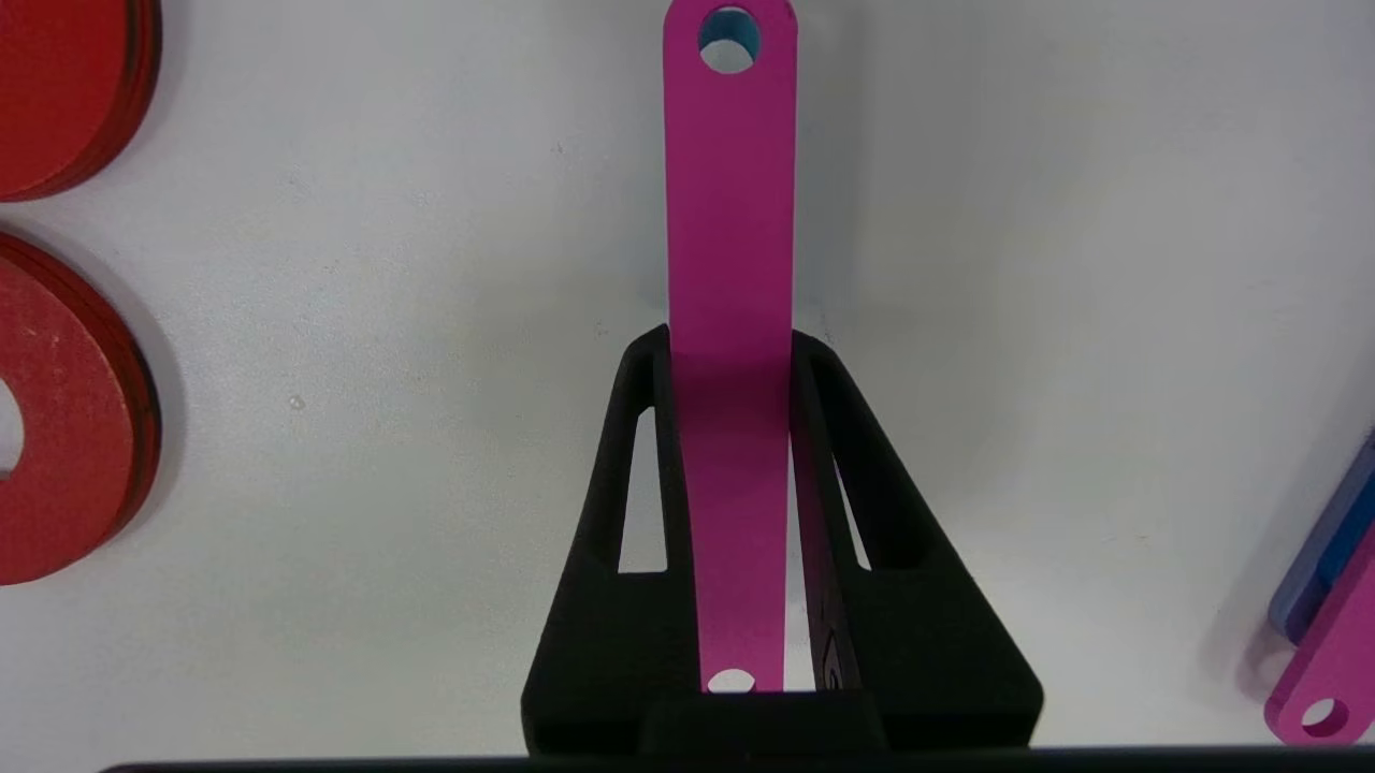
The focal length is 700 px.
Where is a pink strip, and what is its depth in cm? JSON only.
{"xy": [729, 215], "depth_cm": 10.6}
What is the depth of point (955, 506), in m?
0.143
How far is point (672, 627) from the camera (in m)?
0.074
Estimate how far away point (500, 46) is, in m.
0.121
